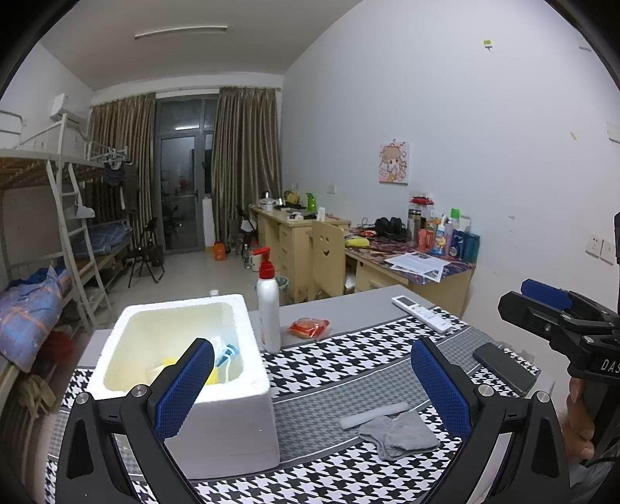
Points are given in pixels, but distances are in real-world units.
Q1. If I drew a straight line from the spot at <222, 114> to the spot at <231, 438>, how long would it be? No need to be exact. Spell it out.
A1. Four hundred one centimetres

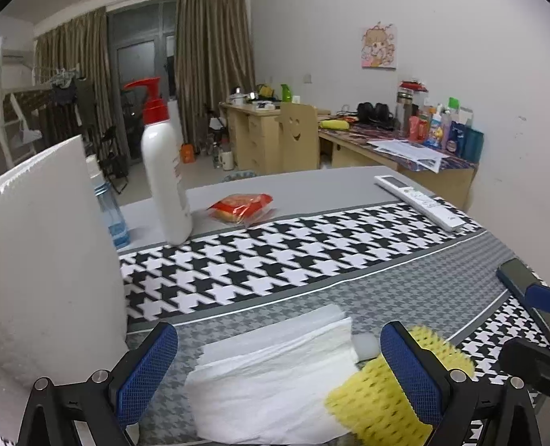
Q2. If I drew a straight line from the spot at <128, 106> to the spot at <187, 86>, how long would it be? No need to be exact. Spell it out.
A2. Ninety-five centimetres

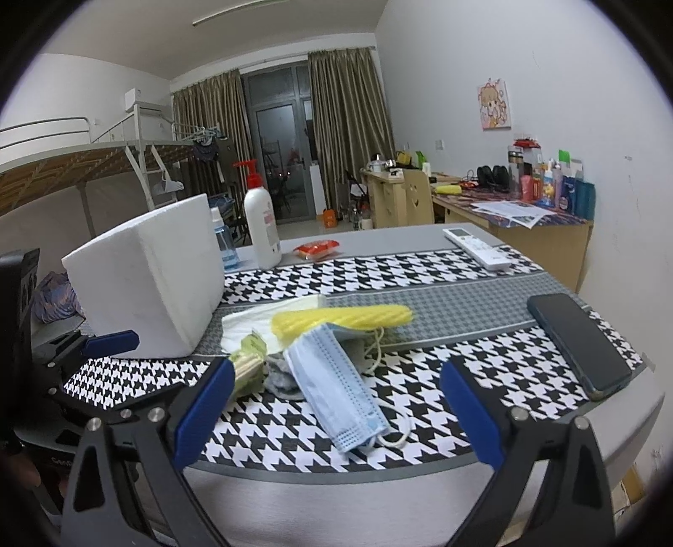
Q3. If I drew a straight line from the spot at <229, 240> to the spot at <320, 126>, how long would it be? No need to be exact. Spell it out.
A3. Three hundred fifty-three centimetres

